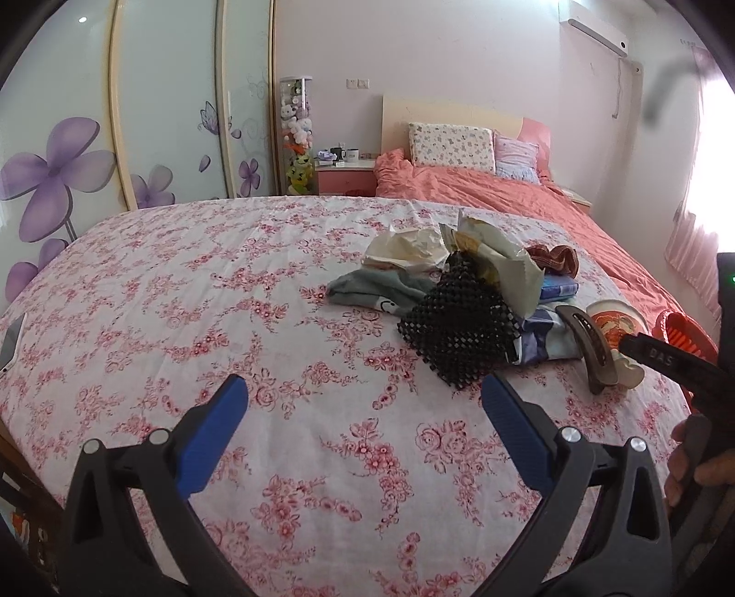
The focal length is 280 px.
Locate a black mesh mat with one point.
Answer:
(455, 326)

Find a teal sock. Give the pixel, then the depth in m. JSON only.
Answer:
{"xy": [377, 290], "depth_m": 0.260}

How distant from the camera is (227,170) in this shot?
139.2 centimetres

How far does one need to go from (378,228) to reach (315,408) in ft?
0.945

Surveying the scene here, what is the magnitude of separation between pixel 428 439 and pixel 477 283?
0.365ft

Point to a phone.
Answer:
(12,340)

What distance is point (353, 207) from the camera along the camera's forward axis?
462 millimetres

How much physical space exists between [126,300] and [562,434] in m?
0.409

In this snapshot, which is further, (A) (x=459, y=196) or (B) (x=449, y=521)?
(A) (x=459, y=196)

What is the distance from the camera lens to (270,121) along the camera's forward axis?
1851 millimetres

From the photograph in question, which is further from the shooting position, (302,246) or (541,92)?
(541,92)

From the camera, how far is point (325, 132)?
1.998 m

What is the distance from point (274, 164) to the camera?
2.097 meters

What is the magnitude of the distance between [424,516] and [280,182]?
2.535 meters

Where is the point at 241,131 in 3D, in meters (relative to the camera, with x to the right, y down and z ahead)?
(-0.792, -1.077, 1.444)

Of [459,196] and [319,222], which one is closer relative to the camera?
[319,222]

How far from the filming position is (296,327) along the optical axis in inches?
9.47

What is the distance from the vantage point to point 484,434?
0.164 m

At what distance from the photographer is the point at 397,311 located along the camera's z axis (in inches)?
9.93

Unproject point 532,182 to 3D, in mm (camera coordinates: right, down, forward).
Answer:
(1318, -928, 1805)
